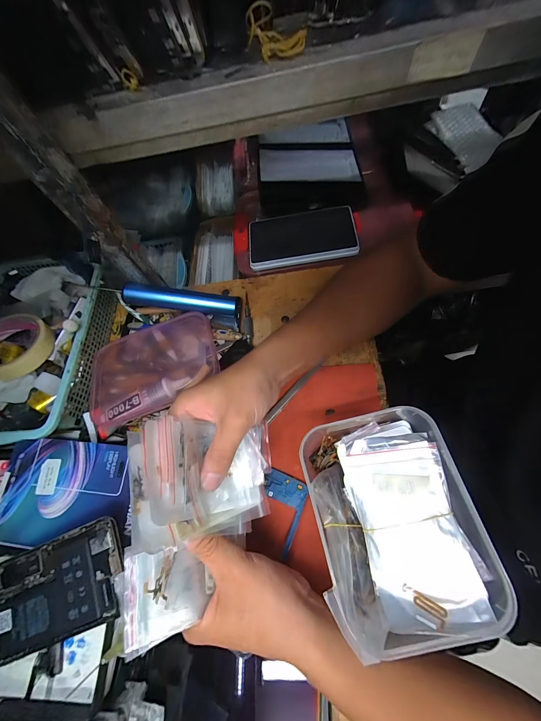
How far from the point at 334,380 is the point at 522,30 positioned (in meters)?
0.31

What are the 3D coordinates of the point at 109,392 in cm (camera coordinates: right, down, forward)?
(-22.1, 4.3, 36.9)

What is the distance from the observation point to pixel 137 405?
1.079 ft

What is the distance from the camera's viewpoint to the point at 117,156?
25.6cm

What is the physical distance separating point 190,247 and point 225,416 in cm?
56.2

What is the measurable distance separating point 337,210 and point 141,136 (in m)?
0.32

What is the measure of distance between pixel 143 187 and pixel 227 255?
0.29 metres

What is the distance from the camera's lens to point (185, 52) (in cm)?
21.5

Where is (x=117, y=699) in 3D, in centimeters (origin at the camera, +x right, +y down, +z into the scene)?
(-13.0, 28.9, 22.9)

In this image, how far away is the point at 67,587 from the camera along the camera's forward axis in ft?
0.76

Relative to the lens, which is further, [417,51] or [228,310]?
[228,310]

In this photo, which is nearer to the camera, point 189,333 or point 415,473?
point 415,473

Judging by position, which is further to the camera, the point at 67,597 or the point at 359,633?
the point at 67,597

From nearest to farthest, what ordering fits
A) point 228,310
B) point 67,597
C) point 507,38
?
point 507,38, point 67,597, point 228,310

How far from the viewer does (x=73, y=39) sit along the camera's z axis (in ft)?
0.63

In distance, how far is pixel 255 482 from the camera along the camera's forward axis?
9.92 inches

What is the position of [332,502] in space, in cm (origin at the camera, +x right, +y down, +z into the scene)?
(5.8, 13.3, 25.2)

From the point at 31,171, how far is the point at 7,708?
1.458 ft

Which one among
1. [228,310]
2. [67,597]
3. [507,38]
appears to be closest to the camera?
[507,38]

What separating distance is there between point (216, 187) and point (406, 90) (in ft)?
1.82

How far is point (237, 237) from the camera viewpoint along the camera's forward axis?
1.619 feet

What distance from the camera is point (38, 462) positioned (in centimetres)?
29.4

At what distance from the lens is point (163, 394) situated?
0.33m
